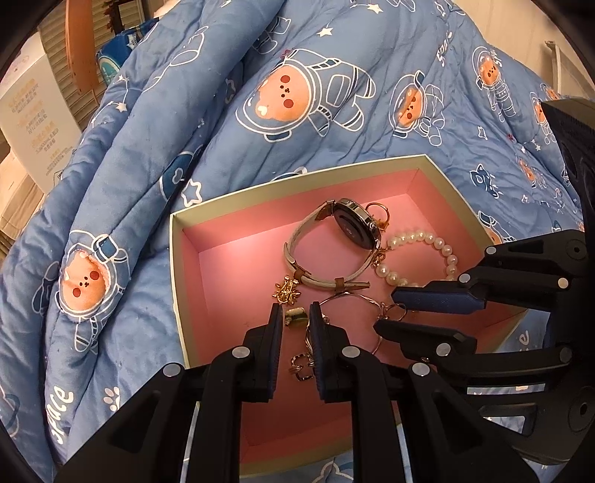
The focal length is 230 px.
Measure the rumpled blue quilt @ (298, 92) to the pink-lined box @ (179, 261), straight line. 139 millimetres.
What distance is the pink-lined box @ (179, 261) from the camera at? 118 millimetres.
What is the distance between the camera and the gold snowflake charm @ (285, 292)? 145 millimetres.
